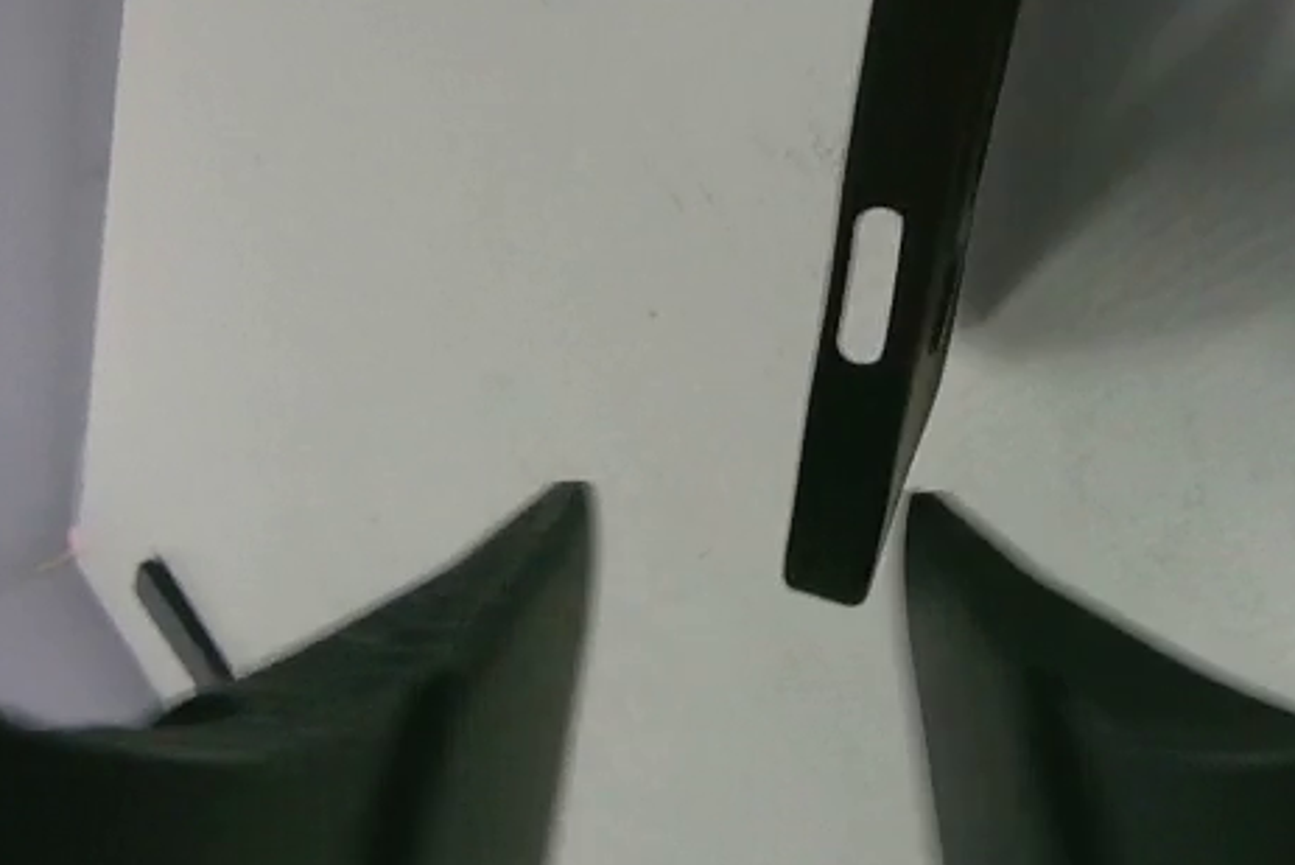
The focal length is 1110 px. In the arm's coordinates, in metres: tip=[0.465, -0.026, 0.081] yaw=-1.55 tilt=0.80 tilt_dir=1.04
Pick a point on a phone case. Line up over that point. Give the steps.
Phone case: pixel (941, 65)
Going straight down, the gripper lands at: (1021, 332)
Offset right in the picture ≈ 0.014 m (measured in the arm's xy plane; from this camera angle, the point appears left of the landing spot)
Offset up in the picture ≈ 0.059 m
Picture right, in the arm's axes = (cos(yaw), sin(yaw)) = (cos(-1.55), sin(-1.55)) = (0.021, -1.000)
Picture up, in the arm's axes = (-sin(yaw), cos(yaw)) = (1.000, 0.021)
Move = offset right · picture right + offset up · picture up = 0.014 · (0.021, -1.000) + 0.059 · (1.000, 0.021) = (0.059, -0.013) m
New position = tip + move = (0.465, -0.026) + (0.059, -0.013) = (0.524, -0.039) m
Length of the move = √(0.059² + (-0.013)²) = 0.060 m
Lined up to begin with (within 0.02 m)? 0.060 ≥ 0.02, so no
